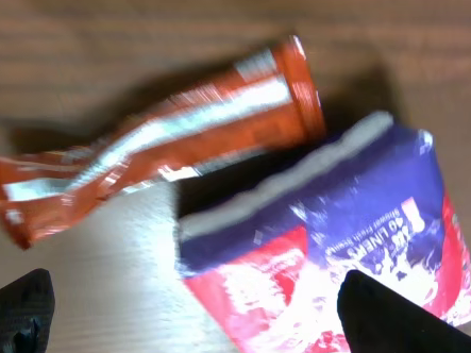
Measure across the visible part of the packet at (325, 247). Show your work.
Physical size ≈ 12.9 cm
Opposite edges: (191, 290), (452, 207)
Size in the image = sqrt((452 - 191)^2 + (290 - 207)^2) = 274 px
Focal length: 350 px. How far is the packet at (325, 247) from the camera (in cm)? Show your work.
Depth = focal length * physical size / size in the image = 350 * 12.9 / 274 = 16.5 cm
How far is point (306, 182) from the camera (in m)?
0.162
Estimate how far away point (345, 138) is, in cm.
17.3
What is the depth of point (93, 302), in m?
0.224
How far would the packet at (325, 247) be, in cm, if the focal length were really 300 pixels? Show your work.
Depth = focal length * physical size / size in the image = 300 * 12.9 / 274 = 14.1 cm
